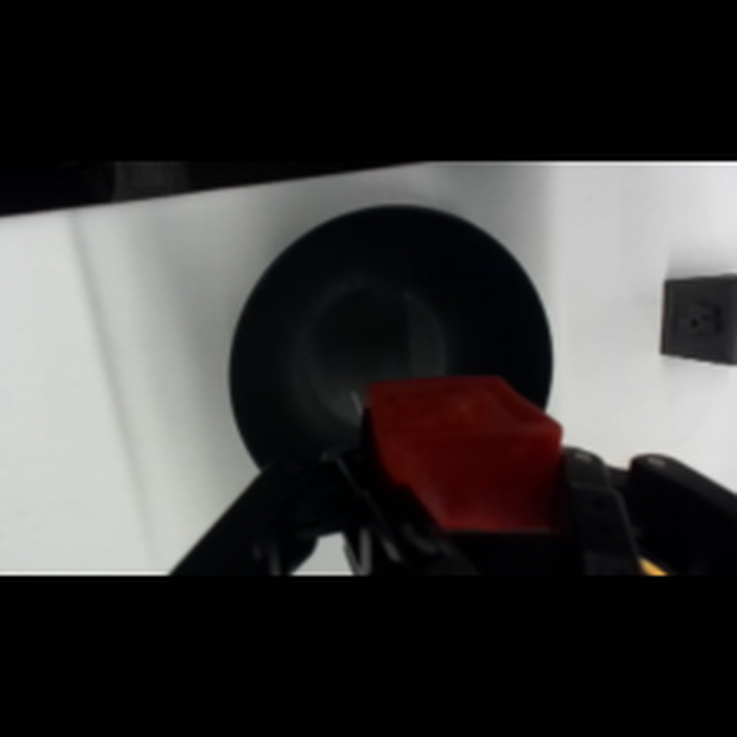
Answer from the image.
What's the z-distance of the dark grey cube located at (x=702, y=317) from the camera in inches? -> 10.7 inches
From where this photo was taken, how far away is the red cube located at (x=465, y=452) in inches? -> 4.2 inches
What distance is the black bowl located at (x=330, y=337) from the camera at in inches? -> 10.4 inches
